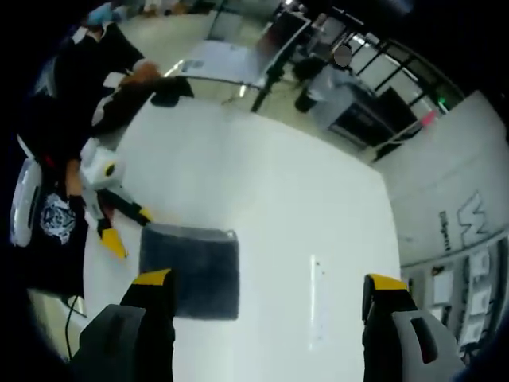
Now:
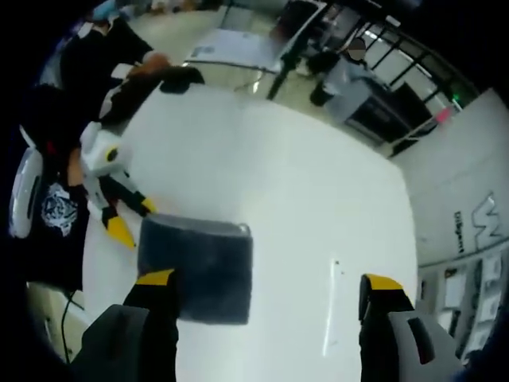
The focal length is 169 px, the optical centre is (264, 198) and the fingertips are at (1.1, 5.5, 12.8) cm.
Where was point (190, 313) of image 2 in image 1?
[185, 310]
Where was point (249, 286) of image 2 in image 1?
[237, 285]
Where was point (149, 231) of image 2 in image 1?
[149, 238]
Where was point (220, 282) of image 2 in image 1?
[211, 282]
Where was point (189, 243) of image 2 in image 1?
[183, 249]
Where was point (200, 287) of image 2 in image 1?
[194, 287]
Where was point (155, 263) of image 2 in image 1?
[153, 267]
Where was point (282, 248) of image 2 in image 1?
[266, 251]
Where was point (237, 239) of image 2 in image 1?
[225, 244]
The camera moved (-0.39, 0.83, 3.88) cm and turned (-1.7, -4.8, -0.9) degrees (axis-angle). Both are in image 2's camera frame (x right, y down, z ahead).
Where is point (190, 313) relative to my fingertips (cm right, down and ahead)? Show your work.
In image 1: (185, 310)
Lens distortion: too large to triangulate
Depth ≈ 20.0 cm
Right of the camera ≈ -11.7 cm
Down from the camera ≈ 18.0 cm
Offset = (right, down, depth) - fingertips = (-11.7, 18.0, 20.0) - (1.1, 5.5, 12.8) = (-12.8, 12.5, 7.2) cm
Between the fingers? no
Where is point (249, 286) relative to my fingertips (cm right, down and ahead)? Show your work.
In image 1: (237, 285)
Lens distortion: small
With the camera's turn undone = (237, 285) rotated by (1.7, 4.8, 0.9) degrees = (250, 278)
Disparity in y = 278 - 286 = -8 px, too small to triangulate
Depth ≈ 23.4 cm
Right of the camera ≈ -2.4 cm
Down from the camera ≈ 13.7 cm
Offset = (right, down, depth) - fingertips = (-2.4, 13.7, 23.4) - (1.1, 5.5, 12.8) = (-3.5, 8.2, 10.6) cm
Between the fingers? no
